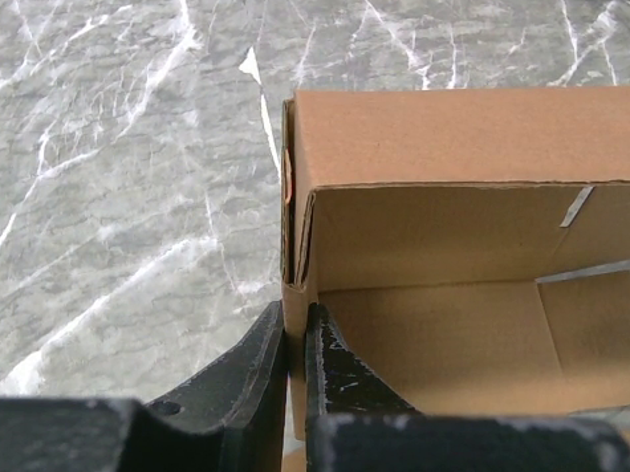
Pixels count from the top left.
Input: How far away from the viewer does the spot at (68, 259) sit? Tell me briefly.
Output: Seen from the camera, the spot at (68, 259) lies at a depth of 0.222 m.
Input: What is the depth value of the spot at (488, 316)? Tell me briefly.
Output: The camera is separated from the spot at (488, 316) by 0.217 m.
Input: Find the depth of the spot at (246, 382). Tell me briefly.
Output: The camera is separated from the spot at (246, 382) by 0.087 m.
